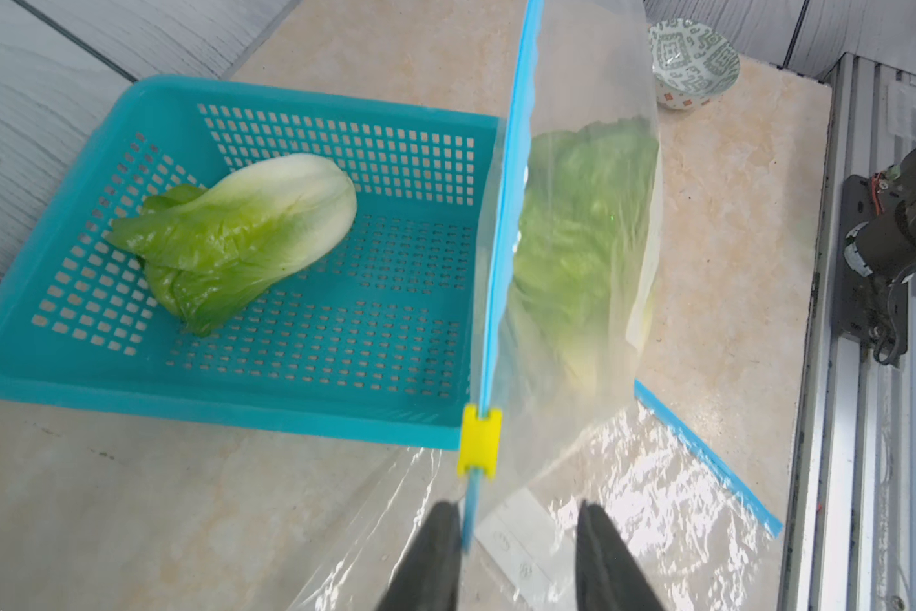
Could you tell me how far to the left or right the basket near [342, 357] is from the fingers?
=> Approximately 142 millimeters left.
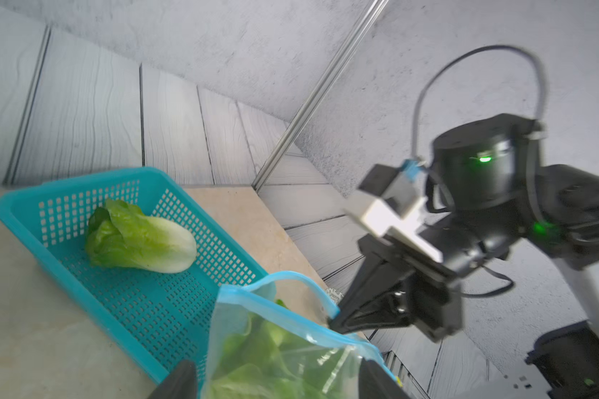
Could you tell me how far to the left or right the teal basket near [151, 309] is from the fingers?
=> Approximately 196 millimeters left.
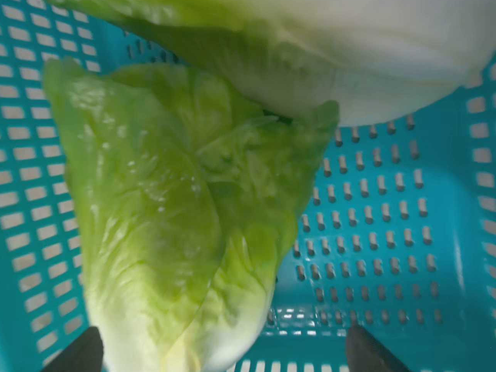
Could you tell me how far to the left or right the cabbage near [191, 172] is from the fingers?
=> Approximately 15 millimeters left.
